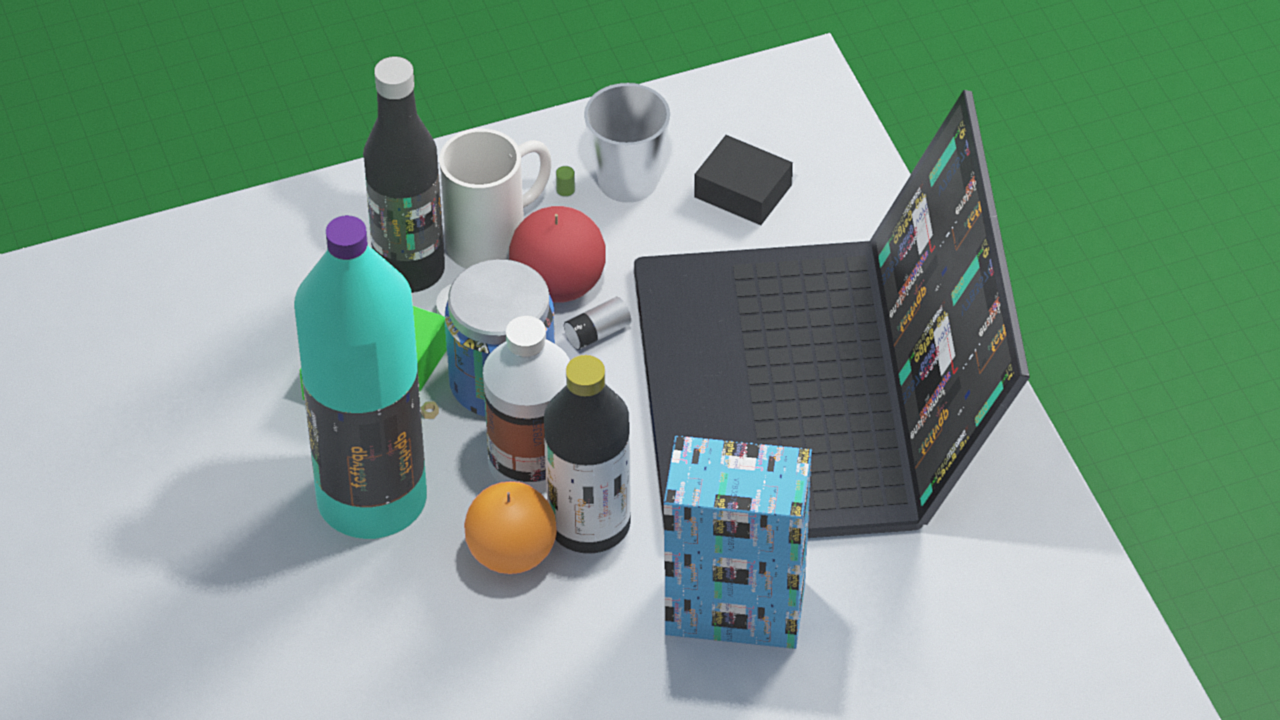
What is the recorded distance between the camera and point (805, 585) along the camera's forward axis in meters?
2.940

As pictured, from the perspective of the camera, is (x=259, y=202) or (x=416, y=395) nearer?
(x=416, y=395)

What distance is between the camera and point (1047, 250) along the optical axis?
434.6 cm

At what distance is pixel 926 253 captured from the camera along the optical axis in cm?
304.3

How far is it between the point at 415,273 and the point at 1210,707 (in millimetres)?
748

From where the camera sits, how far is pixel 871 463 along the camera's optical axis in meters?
3.001

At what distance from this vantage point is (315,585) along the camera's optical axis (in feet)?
9.655

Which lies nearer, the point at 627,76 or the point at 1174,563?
the point at 1174,563

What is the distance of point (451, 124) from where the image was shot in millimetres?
4483

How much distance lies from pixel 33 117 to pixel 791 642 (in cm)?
187.6

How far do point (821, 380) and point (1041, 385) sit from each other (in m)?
1.194

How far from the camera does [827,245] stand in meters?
3.155

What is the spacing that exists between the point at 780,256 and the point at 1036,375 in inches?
44.51

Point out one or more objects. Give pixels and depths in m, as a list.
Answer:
- bottle [588, 459]: 2.872 m
- battery [597, 322]: 3.085 m

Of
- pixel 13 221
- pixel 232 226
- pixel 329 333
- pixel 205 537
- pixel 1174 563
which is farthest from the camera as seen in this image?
pixel 13 221

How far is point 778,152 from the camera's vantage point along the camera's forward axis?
3241 millimetres

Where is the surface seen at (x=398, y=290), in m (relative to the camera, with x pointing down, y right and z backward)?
(-0.052, -0.179, -2.809)

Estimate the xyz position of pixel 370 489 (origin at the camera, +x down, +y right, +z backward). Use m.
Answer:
(0.100, -0.208, -2.925)
